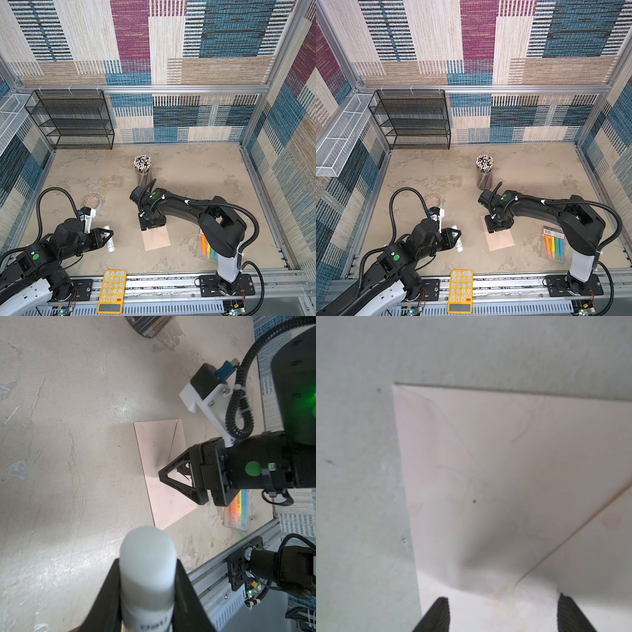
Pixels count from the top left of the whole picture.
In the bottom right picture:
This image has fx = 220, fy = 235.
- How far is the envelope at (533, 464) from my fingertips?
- 61 mm
